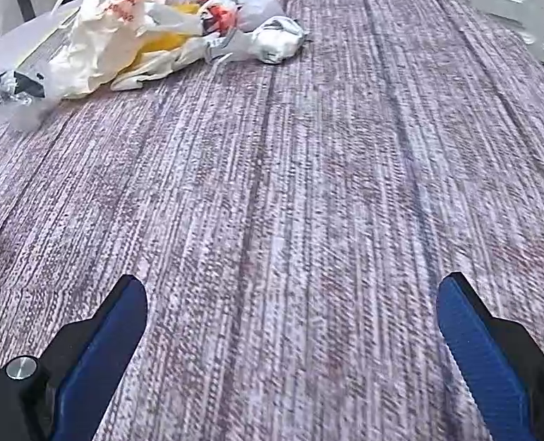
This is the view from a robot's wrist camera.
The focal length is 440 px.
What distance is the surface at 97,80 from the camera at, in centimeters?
32 cm
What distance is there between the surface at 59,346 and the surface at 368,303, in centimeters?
13 cm
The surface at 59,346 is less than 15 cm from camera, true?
yes
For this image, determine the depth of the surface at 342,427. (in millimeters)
143 mm
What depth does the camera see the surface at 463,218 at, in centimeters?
20 cm
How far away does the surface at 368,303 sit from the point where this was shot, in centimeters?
18 cm
